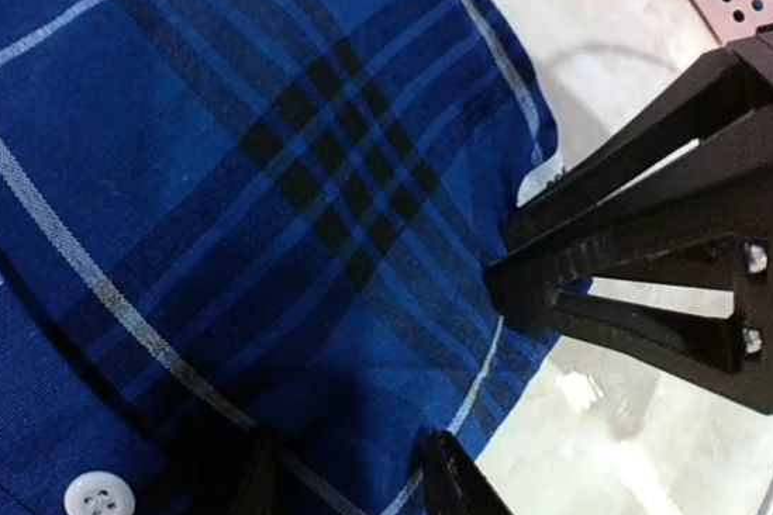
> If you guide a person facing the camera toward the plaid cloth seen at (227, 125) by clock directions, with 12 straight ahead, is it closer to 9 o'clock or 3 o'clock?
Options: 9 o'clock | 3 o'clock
3 o'clock
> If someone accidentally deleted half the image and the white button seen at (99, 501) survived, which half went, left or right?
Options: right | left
right
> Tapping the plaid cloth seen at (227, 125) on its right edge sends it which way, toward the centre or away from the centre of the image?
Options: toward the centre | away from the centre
away from the centre
